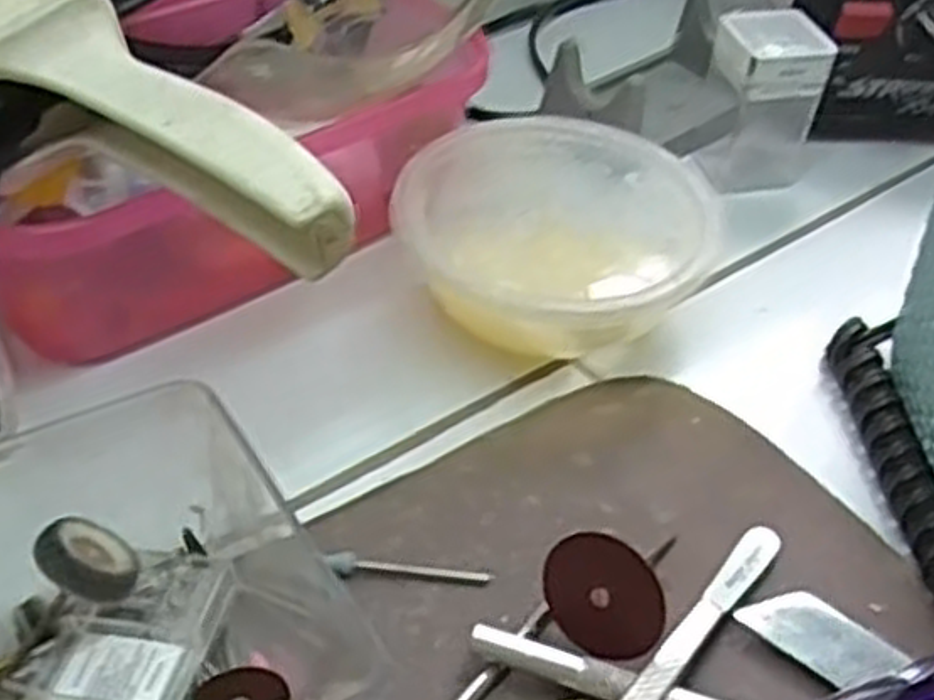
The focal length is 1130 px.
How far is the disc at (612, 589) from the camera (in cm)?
28.6
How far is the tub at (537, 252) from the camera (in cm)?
38.0
